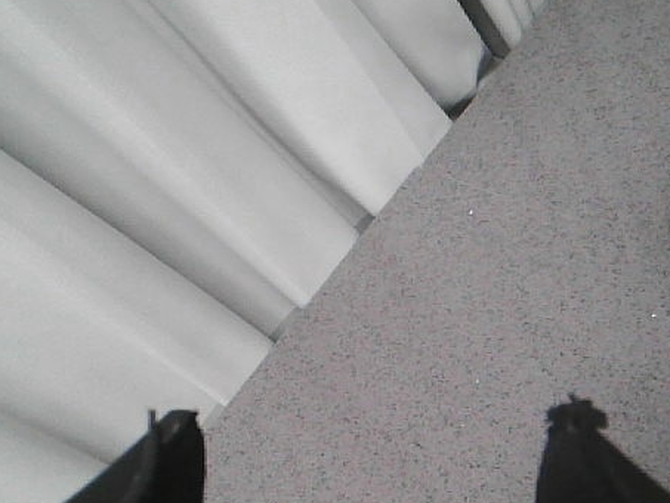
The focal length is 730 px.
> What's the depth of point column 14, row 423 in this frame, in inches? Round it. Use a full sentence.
In camera coordinates, point column 14, row 423 has a depth of 22 in.
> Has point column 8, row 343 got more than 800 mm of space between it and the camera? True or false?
False.
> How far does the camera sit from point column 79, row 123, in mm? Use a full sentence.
Point column 79, row 123 appears at a camera distance of 512 mm.
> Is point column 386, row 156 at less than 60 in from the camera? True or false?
True.
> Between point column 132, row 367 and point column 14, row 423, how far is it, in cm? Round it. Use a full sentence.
From point column 14, row 423 to point column 132, row 367 it is 9 cm.
